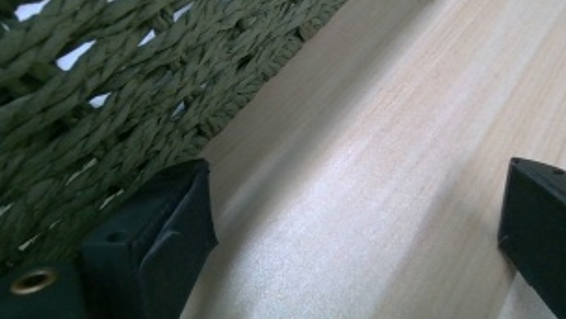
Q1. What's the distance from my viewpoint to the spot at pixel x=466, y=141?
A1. 11.4 cm

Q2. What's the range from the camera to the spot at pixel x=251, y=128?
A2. 12.1 cm

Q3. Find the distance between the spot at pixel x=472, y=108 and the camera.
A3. 12.0 cm

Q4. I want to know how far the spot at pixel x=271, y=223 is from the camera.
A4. 10.7 cm

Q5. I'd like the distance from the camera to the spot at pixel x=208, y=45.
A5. 10.1 cm

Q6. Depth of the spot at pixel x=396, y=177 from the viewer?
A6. 11.0 cm

